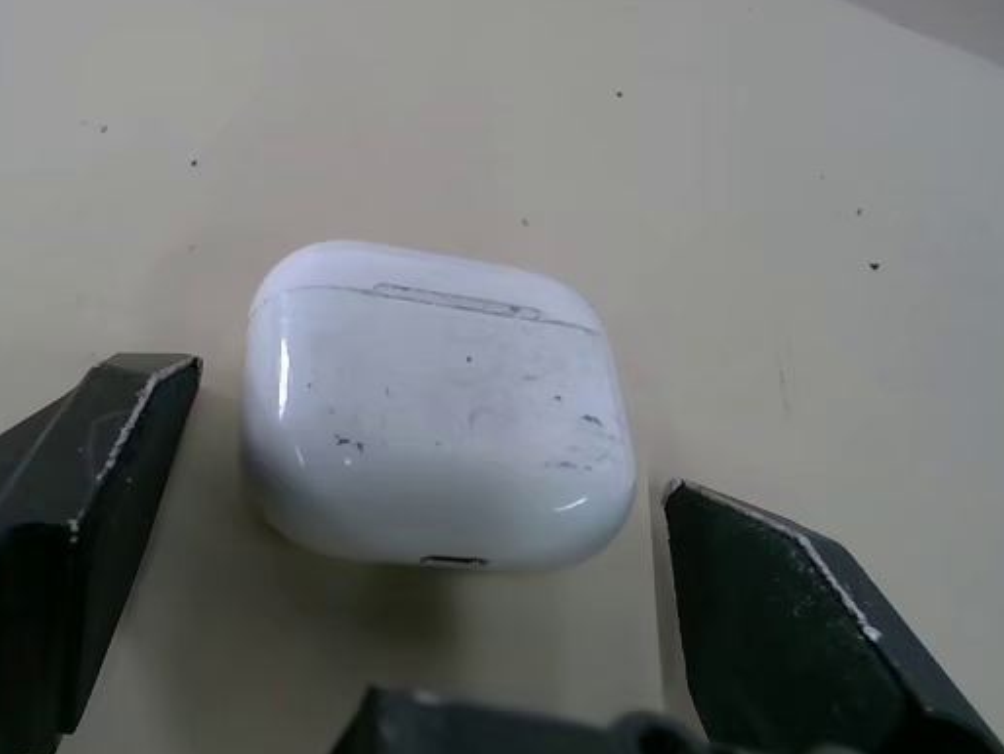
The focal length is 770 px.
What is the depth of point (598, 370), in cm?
9.7
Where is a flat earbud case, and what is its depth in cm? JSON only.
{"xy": [438, 418], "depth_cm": 8.8}
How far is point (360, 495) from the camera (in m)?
0.084
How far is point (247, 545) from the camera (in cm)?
9.8
